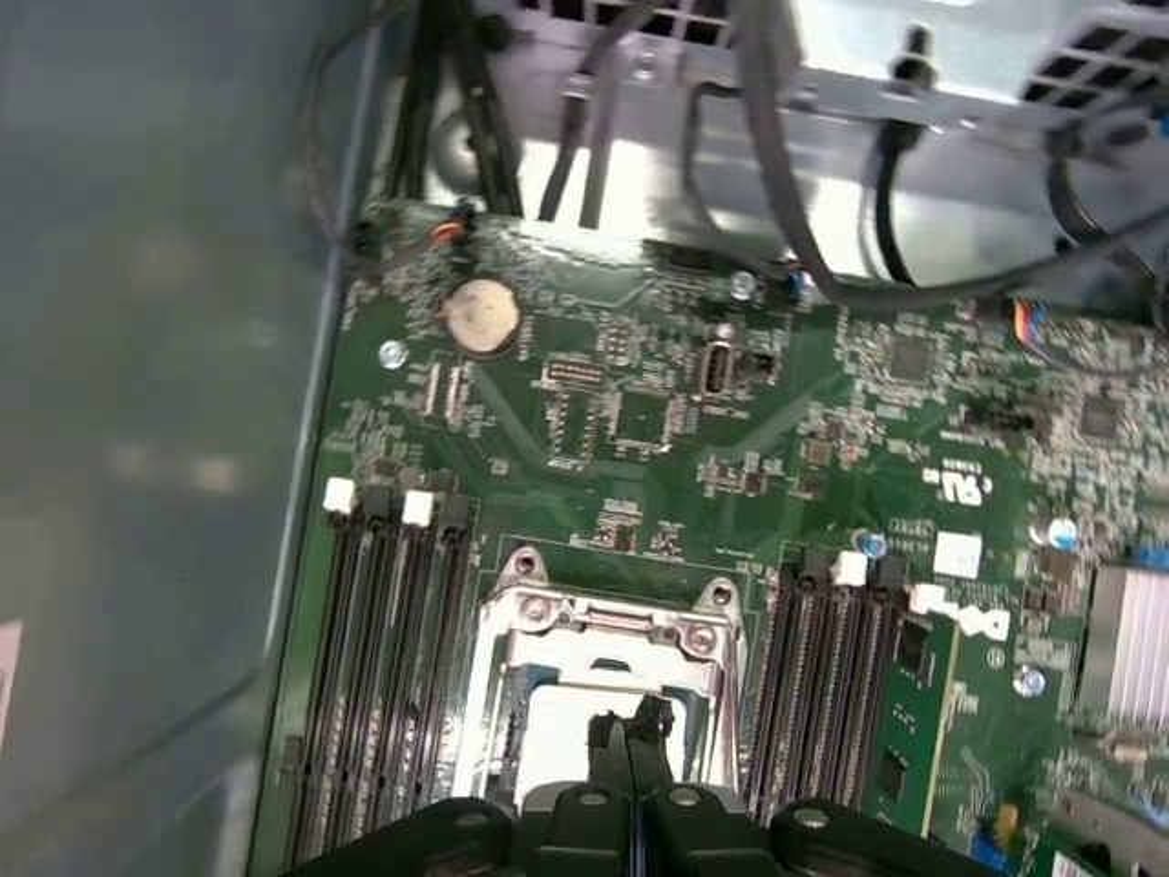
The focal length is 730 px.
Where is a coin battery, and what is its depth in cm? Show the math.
Location: (484, 316)
Edge pixels: (464, 283), (500, 348)
Apparent span = √((500 - 464)² + (348 - 283)²) = 74 px
Actual span ≈ 2.1 cm
Distance from the camera = focal length · actual span / apparent span = 730 · 2.1 / 74 = 20.7 cm
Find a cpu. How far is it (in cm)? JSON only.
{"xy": [550, 740], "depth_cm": 19.7}
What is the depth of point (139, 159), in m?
0.112
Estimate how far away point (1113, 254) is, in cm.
20.7
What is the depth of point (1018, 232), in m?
0.226
